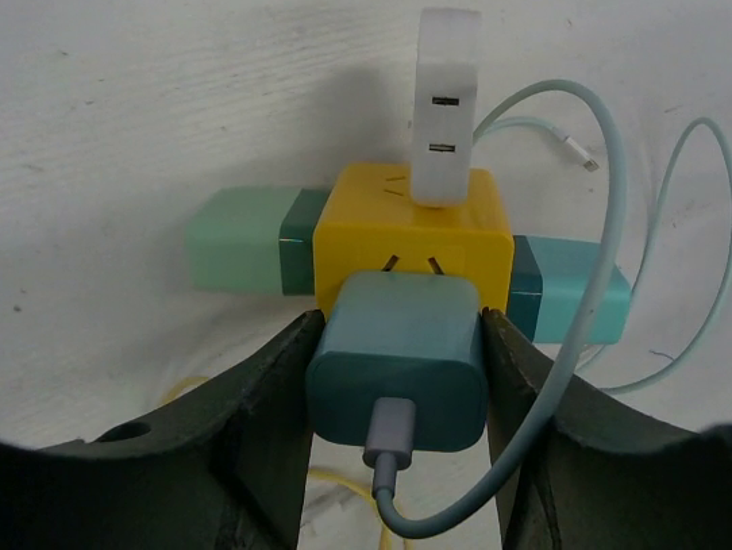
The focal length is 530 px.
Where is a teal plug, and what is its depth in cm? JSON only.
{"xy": [401, 337], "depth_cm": 12.2}
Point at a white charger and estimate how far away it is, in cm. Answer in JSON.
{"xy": [446, 69], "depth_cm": 13.4}
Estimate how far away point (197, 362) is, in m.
0.209
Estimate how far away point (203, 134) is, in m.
0.202
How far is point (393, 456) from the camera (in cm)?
10.9
